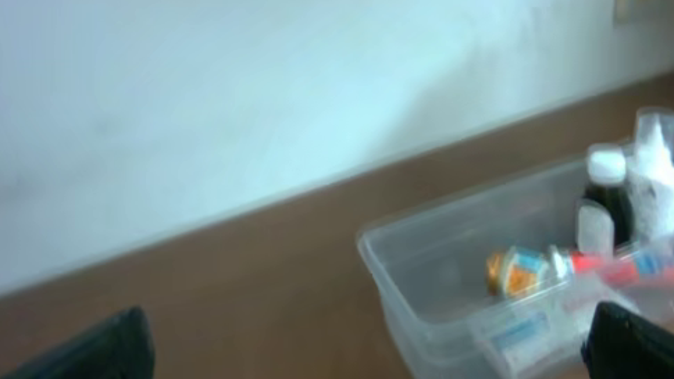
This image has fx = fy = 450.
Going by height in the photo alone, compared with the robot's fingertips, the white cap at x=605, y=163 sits higher.
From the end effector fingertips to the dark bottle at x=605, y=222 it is 38.7 centimetres.
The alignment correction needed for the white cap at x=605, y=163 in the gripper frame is 20.8 centimetres right and 10.1 centimetres down.
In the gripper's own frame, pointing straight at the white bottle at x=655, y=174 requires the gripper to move down.
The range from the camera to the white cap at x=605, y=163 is 40.3 centimetres.
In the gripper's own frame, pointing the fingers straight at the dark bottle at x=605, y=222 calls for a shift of 21.5 centimetres right and 15.6 centimetres down.
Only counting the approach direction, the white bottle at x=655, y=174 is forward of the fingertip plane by 28.5 centimetres.
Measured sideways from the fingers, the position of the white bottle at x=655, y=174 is 25.1 centimetres right.
